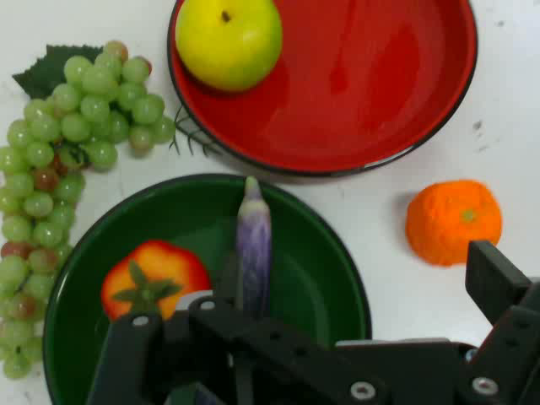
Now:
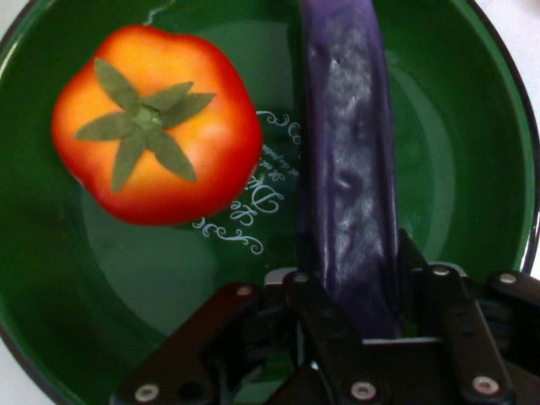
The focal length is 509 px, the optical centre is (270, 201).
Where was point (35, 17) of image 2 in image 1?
[106, 226]
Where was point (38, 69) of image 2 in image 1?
[102, 251]
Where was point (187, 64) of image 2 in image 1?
[175, 267]
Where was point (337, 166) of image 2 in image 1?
hidden
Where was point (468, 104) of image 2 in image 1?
[341, 303]
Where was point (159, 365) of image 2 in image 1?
on the gripper
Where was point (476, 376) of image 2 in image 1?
on the gripper
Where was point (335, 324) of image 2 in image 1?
out of view
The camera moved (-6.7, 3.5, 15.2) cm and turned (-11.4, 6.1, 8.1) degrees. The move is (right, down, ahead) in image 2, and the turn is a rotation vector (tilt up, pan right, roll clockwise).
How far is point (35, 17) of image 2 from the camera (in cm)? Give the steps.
Same point in image 1: (106, 226)
Lens distortion: small
Corrected for the turn = (106, 226) rotated by (11.4, -6.1, -8.1) degrees = (41, 151)
Shift in y = 151 − 17 = 134 px
Pixels from centre = 151 − 201 = -50 px
Depth = (focal length × move down − pixels from centre × move ahead) / shift = (509 × 3.5 − (-50) × 15.2) / 134 = (1781.5 − (-760)) / 134 = 2541.5 / 134 = 19.0 cm
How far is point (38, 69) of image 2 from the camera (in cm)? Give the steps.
Same point in image 1: (102, 251)
Lens distortion: small
Corrected for the turn = (102, 251) rotated by (11.4, -6.1, -8.1) degrees = (42, 178)
Shift in y = 178 − 69 = 109 px
Pixels from centre = 178 − 201 = -23 px
Depth = (focal length × move down − pixels from centre × move ahead) / shift = (509 × 3.5 − (-23) × 15.2) / 109 = (1781.5 − (-349.6)) / 109 = 2131.1 / 109 = 19.6 cm
